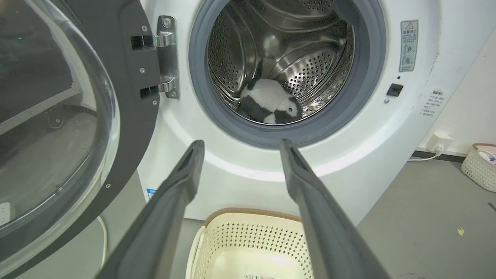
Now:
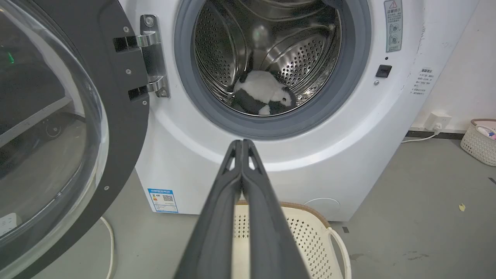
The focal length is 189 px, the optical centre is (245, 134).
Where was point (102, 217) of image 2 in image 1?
[99, 217]
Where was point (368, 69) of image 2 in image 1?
[379, 86]
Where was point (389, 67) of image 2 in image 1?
[400, 86]
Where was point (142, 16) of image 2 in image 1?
[160, 16]
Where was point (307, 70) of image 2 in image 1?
[315, 82]
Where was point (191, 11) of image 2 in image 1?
[210, 16]
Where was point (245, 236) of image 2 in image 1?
[241, 245]
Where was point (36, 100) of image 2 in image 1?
[47, 92]
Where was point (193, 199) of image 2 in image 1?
[191, 203]
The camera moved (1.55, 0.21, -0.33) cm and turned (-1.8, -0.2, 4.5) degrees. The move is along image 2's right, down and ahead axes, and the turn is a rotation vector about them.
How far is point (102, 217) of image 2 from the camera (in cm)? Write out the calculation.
Match in image 1: (99, 217)
Lens distortion: small
Without the rotation = (99, 217) rotated by (1.8, 0.2, -4.5) degrees = (109, 221)
Disparity in x = 109 − 102 = 7 px, too small to triangulate
Depth by eye ≈ 57.3 cm
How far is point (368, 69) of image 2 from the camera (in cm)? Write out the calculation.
Match in image 1: (379, 86)
Lens distortion: small
Without the rotation = (379, 86) rotated by (1.8, 0.2, -4.5) degrees = (377, 69)
Disparity in x = 377 − 368 = 9 px, too small to triangulate
Depth by eye ≈ 33.9 cm
